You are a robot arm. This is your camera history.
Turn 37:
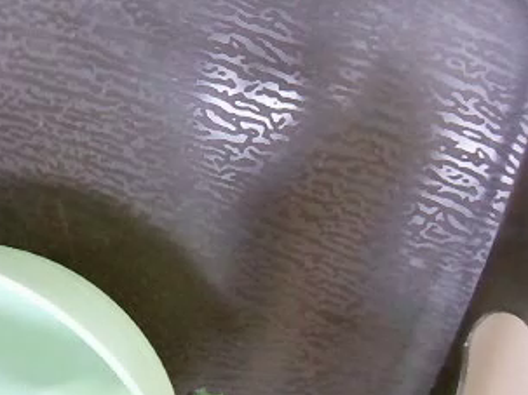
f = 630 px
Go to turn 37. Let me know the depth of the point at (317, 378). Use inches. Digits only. 6.8
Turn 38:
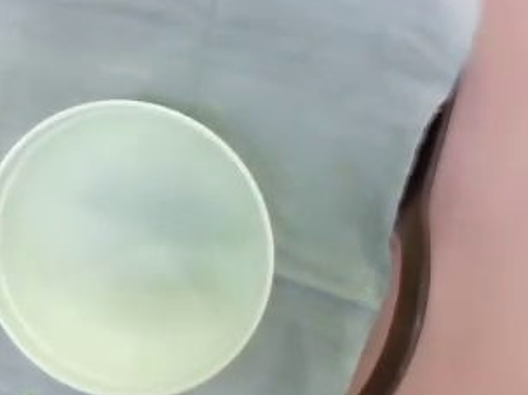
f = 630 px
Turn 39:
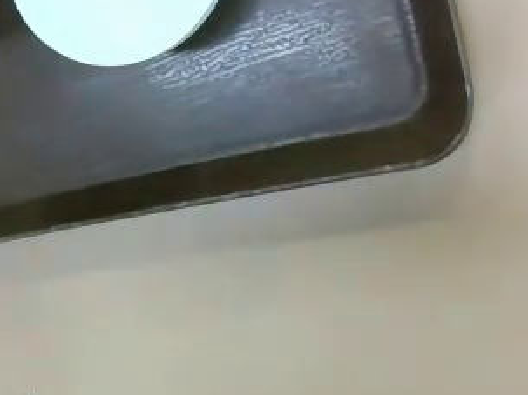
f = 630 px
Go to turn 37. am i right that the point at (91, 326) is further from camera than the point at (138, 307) no
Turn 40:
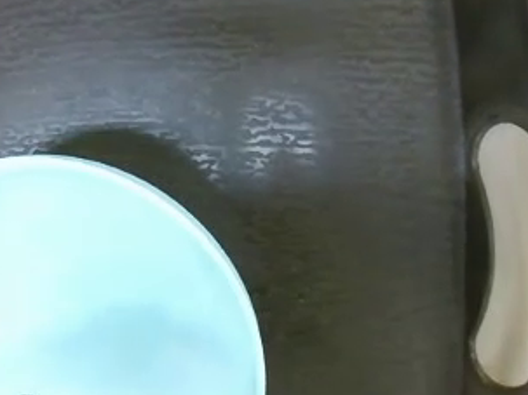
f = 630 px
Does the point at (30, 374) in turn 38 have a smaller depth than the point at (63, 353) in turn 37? no
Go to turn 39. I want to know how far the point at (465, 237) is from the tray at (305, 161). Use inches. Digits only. 3.8
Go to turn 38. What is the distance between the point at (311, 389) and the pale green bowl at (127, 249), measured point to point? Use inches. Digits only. 3.9
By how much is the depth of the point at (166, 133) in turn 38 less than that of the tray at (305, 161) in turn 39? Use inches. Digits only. 3.6
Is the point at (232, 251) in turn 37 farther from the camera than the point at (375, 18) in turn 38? no
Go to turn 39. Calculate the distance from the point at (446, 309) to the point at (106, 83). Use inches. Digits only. 9.0
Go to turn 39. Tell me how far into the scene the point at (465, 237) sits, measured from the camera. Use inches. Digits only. 13.0
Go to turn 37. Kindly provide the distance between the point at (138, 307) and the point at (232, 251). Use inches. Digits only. 1.2
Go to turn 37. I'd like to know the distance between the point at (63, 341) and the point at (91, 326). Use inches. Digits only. 1.5
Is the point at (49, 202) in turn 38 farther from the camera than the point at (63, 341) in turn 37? yes
